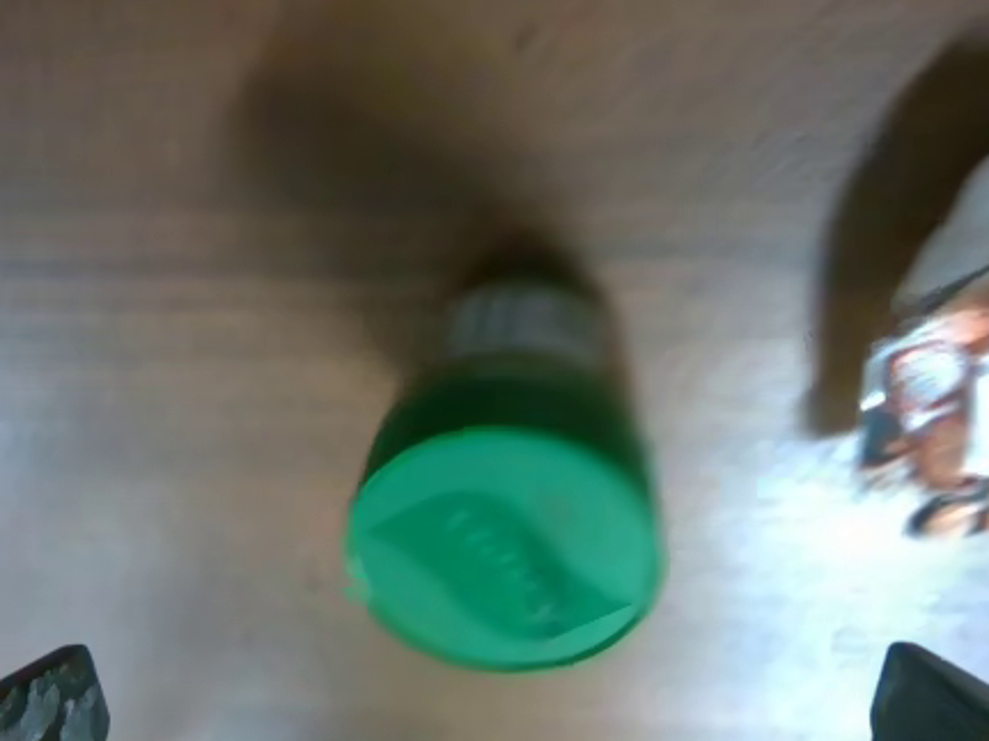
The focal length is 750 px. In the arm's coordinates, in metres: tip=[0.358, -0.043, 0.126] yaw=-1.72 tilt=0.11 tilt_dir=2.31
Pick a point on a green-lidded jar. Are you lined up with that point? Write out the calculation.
Green-lidded jar: at (503, 528)
Going straight down, the gripper lands at: (513, 464)
Error right in the picture ≈ -0.002 m
Error up in the picture ≈ -0.015 m
Picture right, in the arm's axes = (cos(yaw), sin(yaw)) = (cos(-1.72), sin(-1.72)) = (-0.149, -0.989)
Picture up, in the arm's axes = (-sin(yaw), cos(yaw)) = (0.989, -0.149)
Move = error right × picture right + error up × picture up = -0.002 × (-0.149, -0.989) + (-0.015) × (0.989, -0.149) = (-0.015, 0.004) m
New position = tip + move = (0.358, -0.043) + (-0.015, 0.004) = (0.343, -0.039) m
Distance to move = √((-0.015)² + 0.004²) = 0.016 m
Lined up (within 0.02 m)? 0.016 < 0.02, so yes
